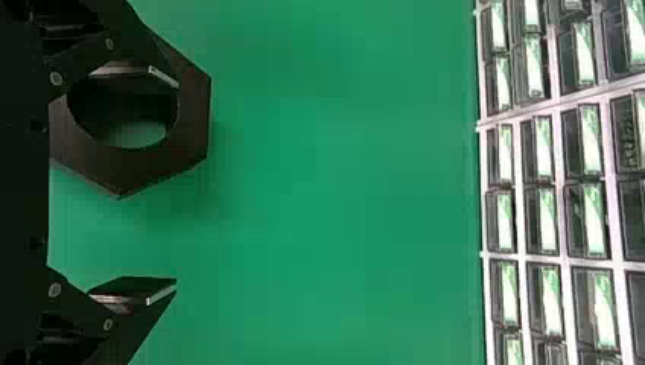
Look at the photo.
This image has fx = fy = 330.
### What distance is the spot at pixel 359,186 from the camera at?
Approximately 34.4 cm.

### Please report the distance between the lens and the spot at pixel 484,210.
Approximately 40.5 cm.

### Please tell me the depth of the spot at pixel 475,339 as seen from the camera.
Approximately 39.1 cm.

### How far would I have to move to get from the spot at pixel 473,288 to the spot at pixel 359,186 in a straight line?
Approximately 20.0 cm.

